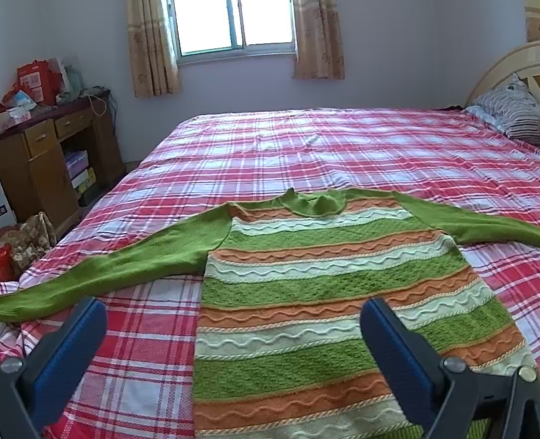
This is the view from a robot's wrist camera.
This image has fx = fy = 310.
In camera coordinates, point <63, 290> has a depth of 0.36 metres.
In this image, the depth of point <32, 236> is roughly 1.23 metres.
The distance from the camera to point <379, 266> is 0.41 metres.
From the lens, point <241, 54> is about 2.01 metres away.
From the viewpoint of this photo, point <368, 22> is 1.83 metres away.
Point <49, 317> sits 0.32 metres from the camera.
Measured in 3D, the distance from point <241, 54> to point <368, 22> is 1.00 metres.
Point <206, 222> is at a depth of 0.53 metres.
